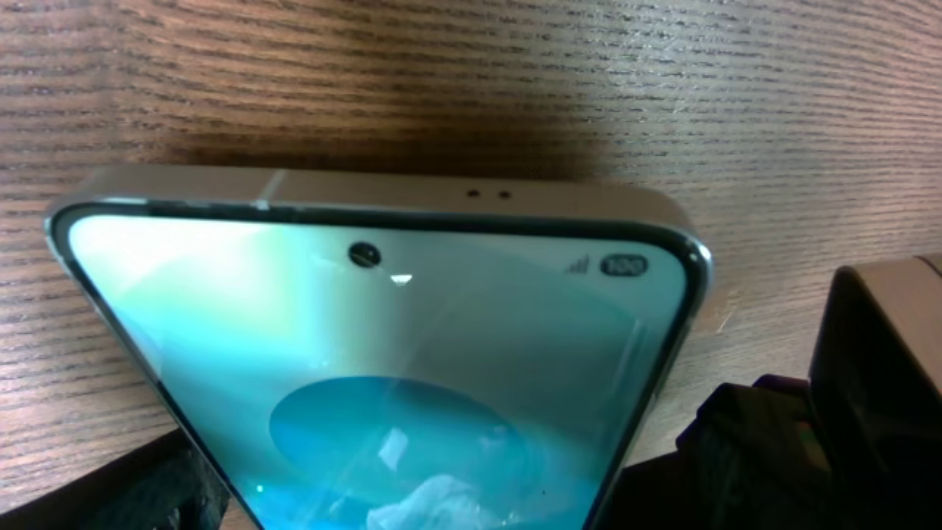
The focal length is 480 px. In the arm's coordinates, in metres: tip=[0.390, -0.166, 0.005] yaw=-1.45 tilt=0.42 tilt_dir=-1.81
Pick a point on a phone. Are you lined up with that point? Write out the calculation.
Phone: pixel (401, 336)
Where the gripper would land: (466, 435)
Gap right in the image ≈ -0.012 m
Gap up in the image ≈ 0.040 m
Image right, in the arm's axes = (cos(yaw), sin(yaw)) = (cos(-1.45), sin(-1.45)) = (0.121, -0.993)
Image up, in the arm's axes = (-sin(yaw), cos(yaw)) = (0.993, 0.121)
Move = gap right · image right + gap up · image up = -0.012 · (0.121, -0.993) + 0.040 · (0.993, 0.121) = (0.038, 0.017) m
Goal = tip + move = (0.390, -0.166) + (0.038, 0.017) = (0.428, -0.149) m
Distance to move = √(0.038² + 0.017²) = 0.042 m
Lined up (within 0.02 m)? 0.042 ≥ 0.02, so no
